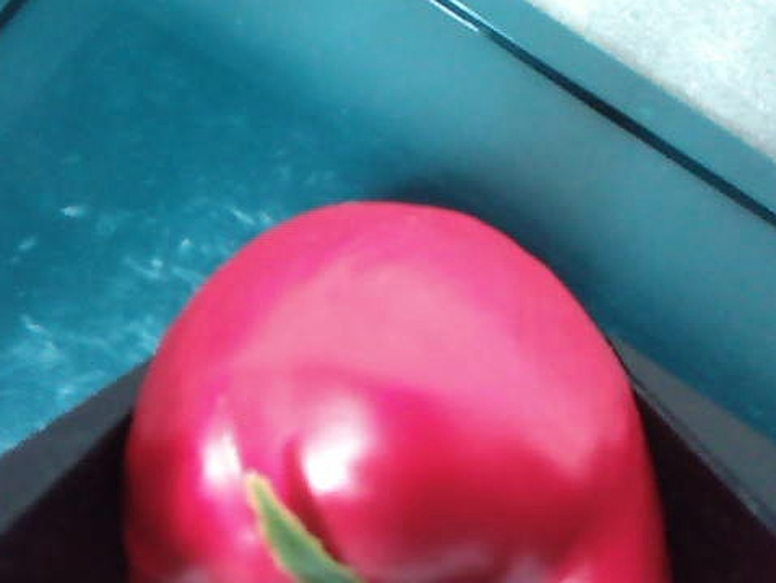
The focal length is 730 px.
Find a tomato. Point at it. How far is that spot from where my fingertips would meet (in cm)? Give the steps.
Where the fingertips would meet: pixel (395, 367), depth ≈ 12.3 cm
Tomato: pixel (385, 359), depth ≈ 8.1 cm
Forward = object depth - fingertip depth = 8.1 - 12.3 = -4.2 cm
Right of the fingertips ≈ -0.1 cm
Down from the fingertips ≈ -1.1 cm
Total distance = √(forward² + right² + down²) = √((-4.2)² + (-0.1)² + (-1.1)²) = 4.3 cm
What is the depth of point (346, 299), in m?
0.09
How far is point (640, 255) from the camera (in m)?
0.15
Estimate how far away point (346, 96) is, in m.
0.16
